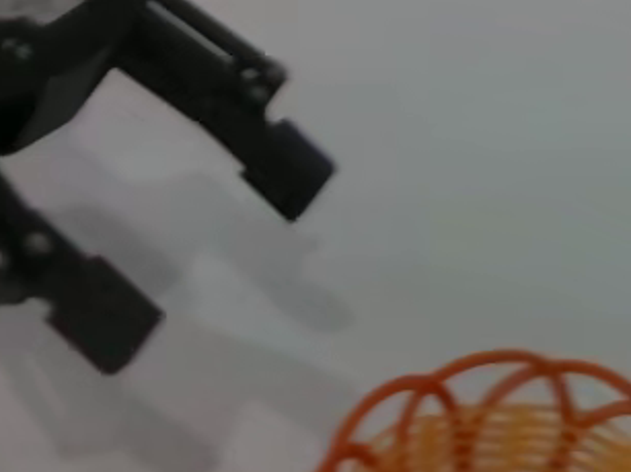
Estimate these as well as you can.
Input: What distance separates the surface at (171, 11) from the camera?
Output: 0.283 m
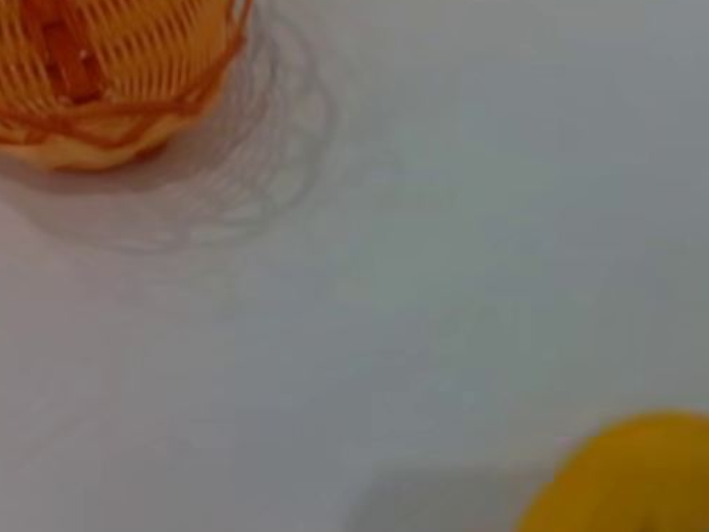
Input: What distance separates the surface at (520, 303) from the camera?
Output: 0.250 m
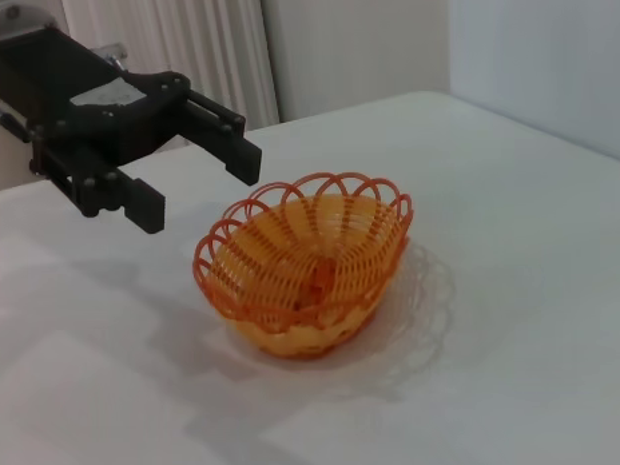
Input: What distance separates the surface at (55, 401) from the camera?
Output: 0.436 m
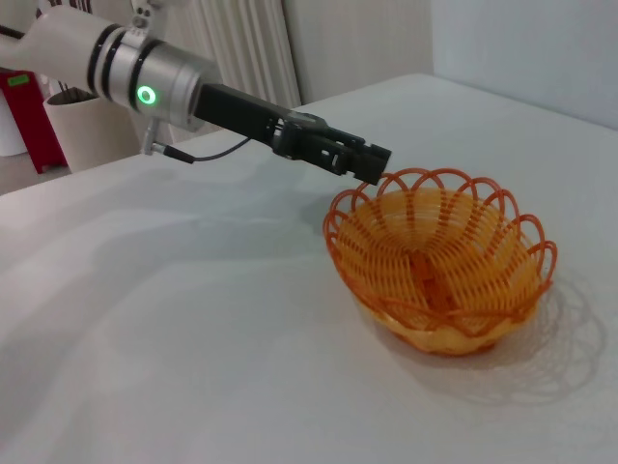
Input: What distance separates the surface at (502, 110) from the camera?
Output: 0.628 m
